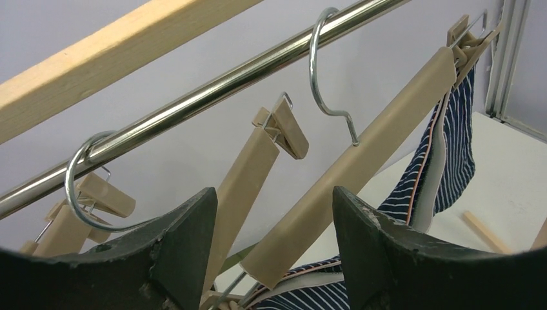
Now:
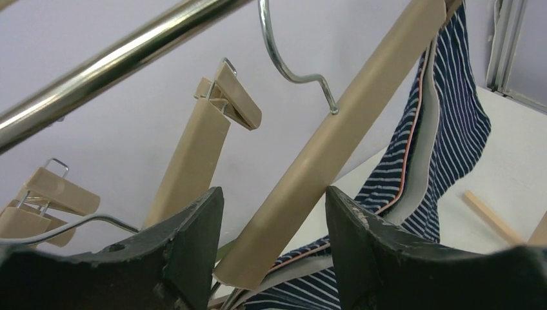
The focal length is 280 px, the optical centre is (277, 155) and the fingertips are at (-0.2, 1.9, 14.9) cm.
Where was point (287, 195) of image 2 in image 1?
[311, 206]
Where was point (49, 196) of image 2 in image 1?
[96, 197]
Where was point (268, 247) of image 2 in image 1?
[287, 251]
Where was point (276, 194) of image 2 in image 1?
[301, 205]
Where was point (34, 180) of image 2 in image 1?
[85, 182]
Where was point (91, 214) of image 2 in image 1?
[130, 216]
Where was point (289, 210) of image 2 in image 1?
[310, 222]
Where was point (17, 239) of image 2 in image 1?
[70, 234]
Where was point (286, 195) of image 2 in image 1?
[309, 206]
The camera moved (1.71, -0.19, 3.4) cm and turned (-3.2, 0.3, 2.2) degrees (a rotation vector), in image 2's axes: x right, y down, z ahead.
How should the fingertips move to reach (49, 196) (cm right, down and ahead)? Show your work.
Same point in image 1: (96, 197)
Lens distortion: small
Corrected for the turn = (96, 197) rotated by (3.2, -0.3, -2.2) degrees = (97, 188)
Parallax in x = 97 - 49 = 48 px
Pixels from centre = 97 - 277 = -180 px
Depth = (focal length × move right - pixels from centre × move ahead) / parallax = (280 × 1.71 - (-180) × 3.4) / 48 = (478.8 - (-612)) / 48 = 1090.8 / 48 = 22.7 cm
Right of the camera ≈ -18.8 cm
Down from the camera ≈ 3.3 cm
Offset = (right, down, depth) - fingertips = (-18.8, 3.3, 22.7) - (-0.2, 1.9, 14.9) = (-18.6, 1.4, 7.8) cm
If I closed now, would that point be between the fingertips? no
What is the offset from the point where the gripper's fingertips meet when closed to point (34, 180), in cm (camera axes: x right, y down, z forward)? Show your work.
Same point in image 1: (85, 182)
Lens distortion: small
Corrected for the turn = (85, 182) rotated by (3.2, -0.3, -2.2) degrees = (85, 174)
Parallax in x = 85 - 34 = 51 px
Pixels from centre = 85 - 277 = -192 px
Depth = (focal length × move right - pixels from centre × move ahead) / parallax = (280 × 1.71 - (-192) × 3.4) / 51 = (478.8 - (-652.8)) / 51 = 1131.6 / 51 = 22.2 cm
Right of the camera ≈ -19.6 cm
Down from the camera ≈ 2.0 cm
Offset = (right, down, depth) - fingertips = (-19.6, 2.0, 22.2) - (-0.2, 1.9, 14.9) = (-19.4, 0.1, 7.3) cm
If I closed now, would that point be between the fingertips? no
